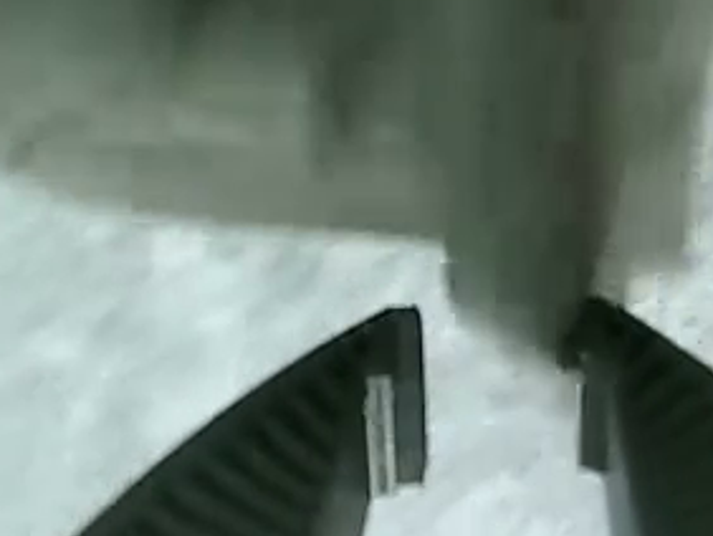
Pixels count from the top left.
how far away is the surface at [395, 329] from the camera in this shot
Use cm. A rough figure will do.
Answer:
About 13 centimetres.
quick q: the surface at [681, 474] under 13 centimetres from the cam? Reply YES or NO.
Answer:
YES.
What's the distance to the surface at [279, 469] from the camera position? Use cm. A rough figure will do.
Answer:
About 11 centimetres.
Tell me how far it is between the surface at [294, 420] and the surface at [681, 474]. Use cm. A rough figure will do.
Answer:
About 4 centimetres.
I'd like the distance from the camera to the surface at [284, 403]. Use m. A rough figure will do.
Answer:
About 0.12 metres.
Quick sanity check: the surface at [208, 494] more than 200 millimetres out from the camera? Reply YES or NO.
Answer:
NO.
